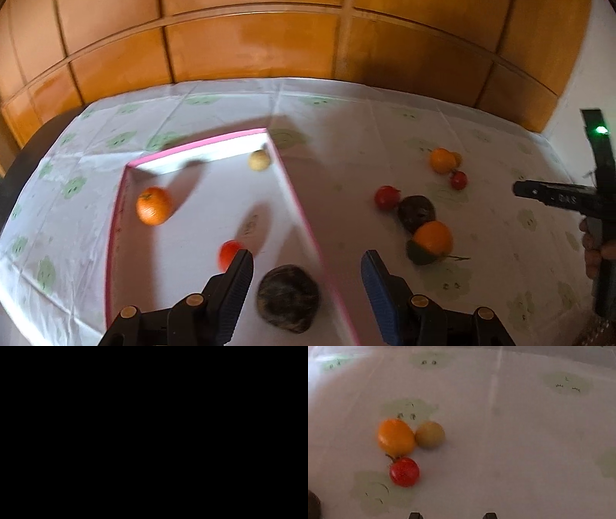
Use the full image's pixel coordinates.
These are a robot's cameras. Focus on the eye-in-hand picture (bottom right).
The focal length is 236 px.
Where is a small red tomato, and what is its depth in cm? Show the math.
Location: (404, 472)
Opposite edges: (393, 461), (415, 483)
Span in the image = √((415 − 393)² + (483 − 461)²) = 31 px
Actual span ≈ 2.6 cm
Depth = focal length × actual span / span in the image = 236 × 2.6 / 31 = 19.8 cm
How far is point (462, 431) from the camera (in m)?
0.228
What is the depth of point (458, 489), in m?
0.198
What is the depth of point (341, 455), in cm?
23.0
